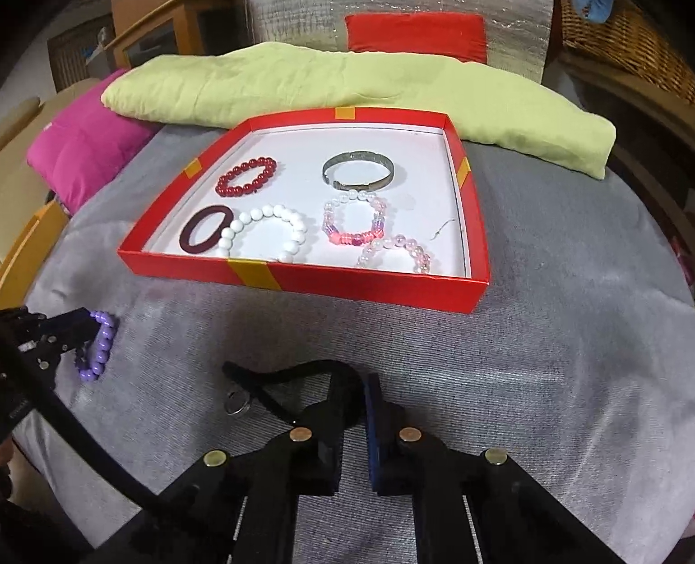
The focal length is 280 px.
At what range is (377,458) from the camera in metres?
0.068

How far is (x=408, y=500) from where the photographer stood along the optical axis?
91 mm

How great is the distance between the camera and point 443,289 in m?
0.134

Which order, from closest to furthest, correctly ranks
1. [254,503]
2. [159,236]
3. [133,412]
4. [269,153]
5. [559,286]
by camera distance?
[254,503] < [133,412] < [559,286] < [159,236] < [269,153]

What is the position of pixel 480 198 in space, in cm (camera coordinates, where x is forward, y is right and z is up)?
(21.9, 11.7, 7.7)

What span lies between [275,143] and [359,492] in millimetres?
344

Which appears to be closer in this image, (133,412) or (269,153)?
(133,412)

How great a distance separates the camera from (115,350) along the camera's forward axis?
0.477 ft

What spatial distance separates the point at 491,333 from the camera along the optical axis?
0.454ft

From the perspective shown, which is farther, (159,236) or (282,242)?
(159,236)

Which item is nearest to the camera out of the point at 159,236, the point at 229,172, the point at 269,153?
the point at 159,236

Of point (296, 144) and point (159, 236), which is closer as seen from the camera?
point (159, 236)

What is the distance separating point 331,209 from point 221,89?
30.7cm

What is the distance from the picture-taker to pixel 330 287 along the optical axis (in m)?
0.151

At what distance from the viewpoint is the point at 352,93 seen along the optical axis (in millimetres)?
307

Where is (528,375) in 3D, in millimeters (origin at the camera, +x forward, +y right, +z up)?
(120, 98, -48)

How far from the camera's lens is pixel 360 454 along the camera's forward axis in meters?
0.106

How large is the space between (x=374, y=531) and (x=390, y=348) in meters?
0.092

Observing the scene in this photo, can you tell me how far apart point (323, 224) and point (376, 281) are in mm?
73

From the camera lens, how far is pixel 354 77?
30.7cm

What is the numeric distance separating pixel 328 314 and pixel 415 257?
0.216ft

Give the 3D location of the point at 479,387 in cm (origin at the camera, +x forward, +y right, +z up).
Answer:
(12.0, 6.7, -5.2)

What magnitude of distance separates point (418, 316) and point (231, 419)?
114 mm
